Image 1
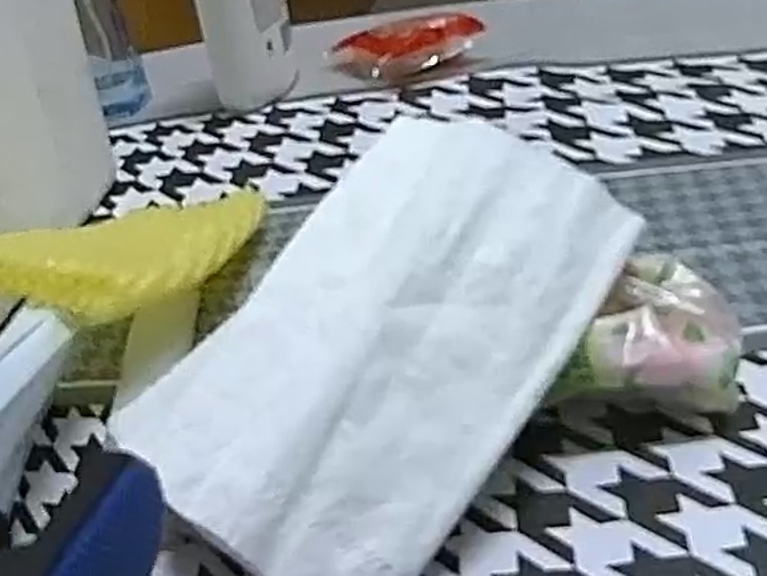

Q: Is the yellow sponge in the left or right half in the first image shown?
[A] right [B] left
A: B
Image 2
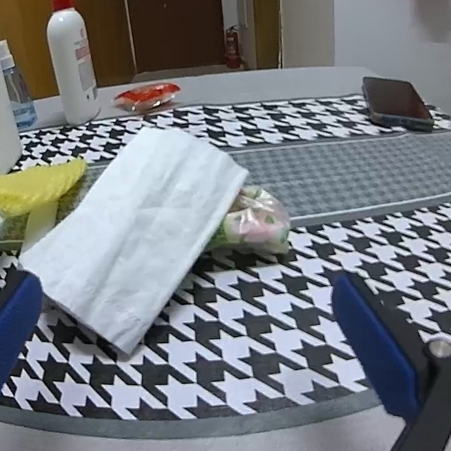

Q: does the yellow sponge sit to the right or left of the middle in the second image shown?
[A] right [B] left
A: B
